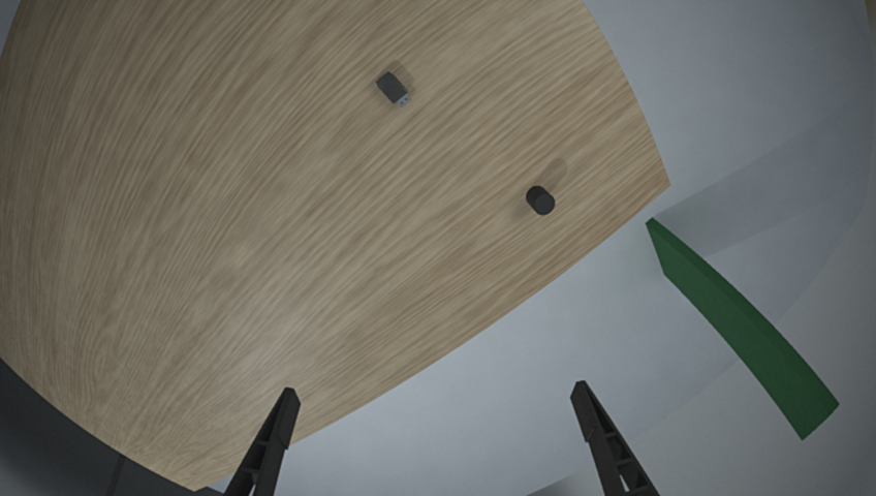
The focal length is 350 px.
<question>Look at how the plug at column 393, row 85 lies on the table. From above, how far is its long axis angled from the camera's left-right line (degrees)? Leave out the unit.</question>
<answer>51</answer>
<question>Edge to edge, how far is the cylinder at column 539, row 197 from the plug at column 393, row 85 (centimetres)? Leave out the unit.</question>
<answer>18.0</answer>
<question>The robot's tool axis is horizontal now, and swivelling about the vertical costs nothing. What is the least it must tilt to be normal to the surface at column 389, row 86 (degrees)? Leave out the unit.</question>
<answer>90</answer>
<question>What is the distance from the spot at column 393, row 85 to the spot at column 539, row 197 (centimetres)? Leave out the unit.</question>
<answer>20.8</answer>
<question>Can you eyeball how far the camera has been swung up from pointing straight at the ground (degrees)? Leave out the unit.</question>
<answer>32</answer>
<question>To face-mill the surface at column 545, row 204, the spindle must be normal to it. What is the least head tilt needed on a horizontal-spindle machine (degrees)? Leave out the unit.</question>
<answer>90</answer>
